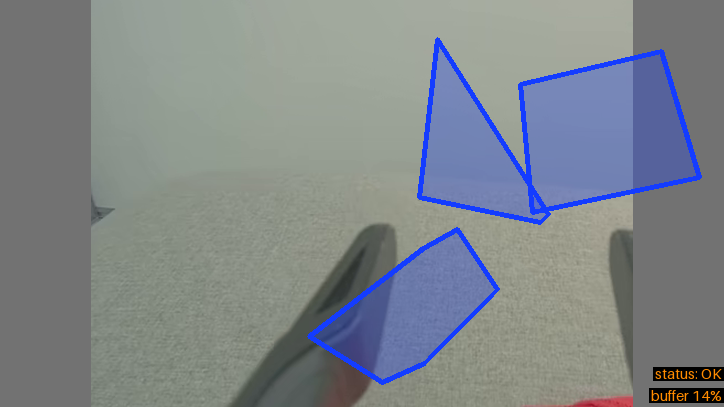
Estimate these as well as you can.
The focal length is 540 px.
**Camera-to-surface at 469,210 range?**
roughly 43.2cm

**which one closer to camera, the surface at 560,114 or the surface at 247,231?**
the surface at 247,231

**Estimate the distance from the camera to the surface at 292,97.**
roughly 85.7cm

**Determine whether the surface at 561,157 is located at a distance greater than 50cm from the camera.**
yep

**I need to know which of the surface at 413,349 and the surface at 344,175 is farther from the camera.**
the surface at 344,175

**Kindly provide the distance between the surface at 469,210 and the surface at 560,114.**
roughly 42.7cm

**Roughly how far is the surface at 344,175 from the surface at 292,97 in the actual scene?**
roughly 39.1cm

